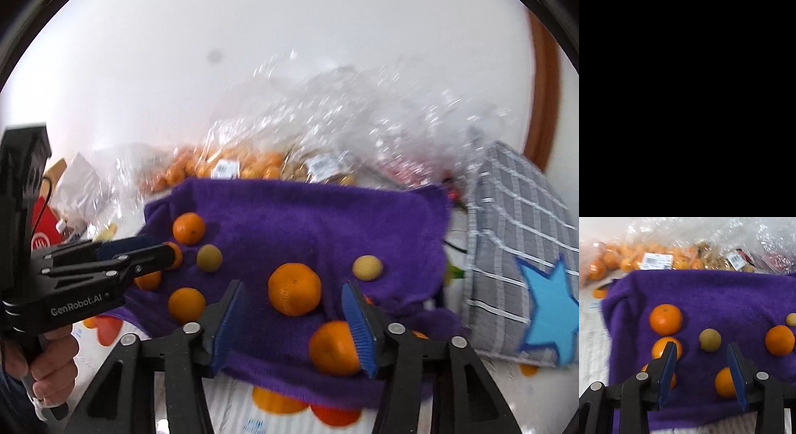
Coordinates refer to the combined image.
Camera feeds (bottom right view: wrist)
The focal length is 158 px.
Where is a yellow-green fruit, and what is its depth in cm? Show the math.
Pixel: (710, 340)
Endpoints: (710, 328), (710, 352)
Apparent size = 352 - 328 = 24 px
Real size ≈ 2.9 cm
Distance = focal length × real size / apparent size = 158 × 2.9 / 24 = 19.1 cm
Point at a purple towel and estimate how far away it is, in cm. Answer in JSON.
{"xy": [730, 297], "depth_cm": 26.9}
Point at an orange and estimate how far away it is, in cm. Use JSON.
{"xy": [725, 382], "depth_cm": 14.1}
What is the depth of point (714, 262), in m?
0.301
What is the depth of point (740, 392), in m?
0.076
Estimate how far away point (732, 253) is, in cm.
30.8
